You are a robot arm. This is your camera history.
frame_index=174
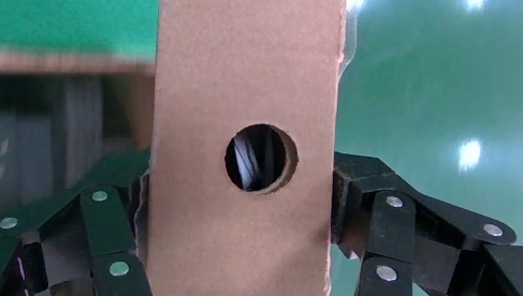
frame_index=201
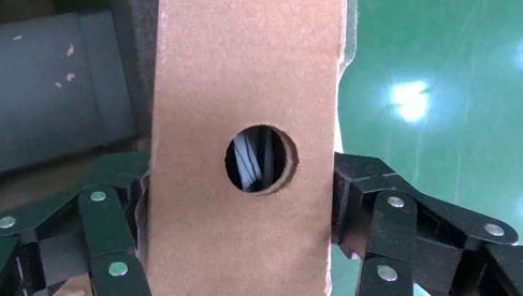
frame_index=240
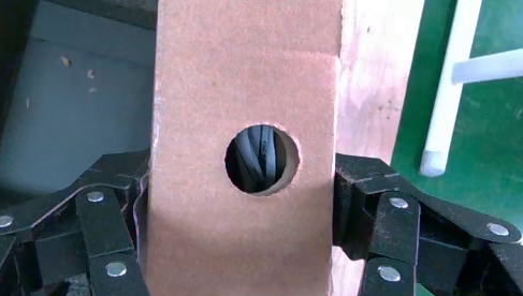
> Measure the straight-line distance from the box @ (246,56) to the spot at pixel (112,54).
Roughly 39.1cm.
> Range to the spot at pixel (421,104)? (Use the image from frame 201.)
Roughly 76.1cm.
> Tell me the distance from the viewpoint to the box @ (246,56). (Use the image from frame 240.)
12.5cm.
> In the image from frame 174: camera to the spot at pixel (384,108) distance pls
I'd say 78.7cm.
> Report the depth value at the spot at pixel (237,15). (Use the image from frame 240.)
Close to 12.4cm.
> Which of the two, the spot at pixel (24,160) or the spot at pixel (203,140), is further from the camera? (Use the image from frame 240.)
The spot at pixel (24,160) is deeper.
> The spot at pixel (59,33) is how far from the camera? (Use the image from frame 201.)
Estimated at 51.8cm.
